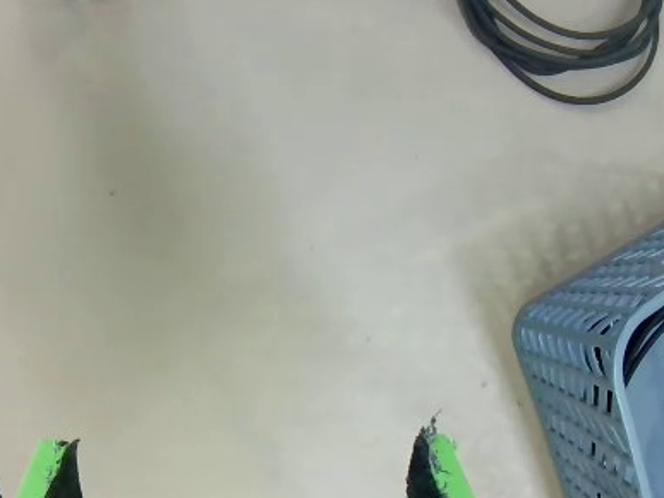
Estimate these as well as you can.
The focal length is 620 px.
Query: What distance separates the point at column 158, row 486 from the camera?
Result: around 31.4 cm
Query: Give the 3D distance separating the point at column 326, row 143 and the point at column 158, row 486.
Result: around 20.8 cm
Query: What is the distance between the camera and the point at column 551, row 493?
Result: around 34.1 cm
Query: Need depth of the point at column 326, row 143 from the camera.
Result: around 32.5 cm
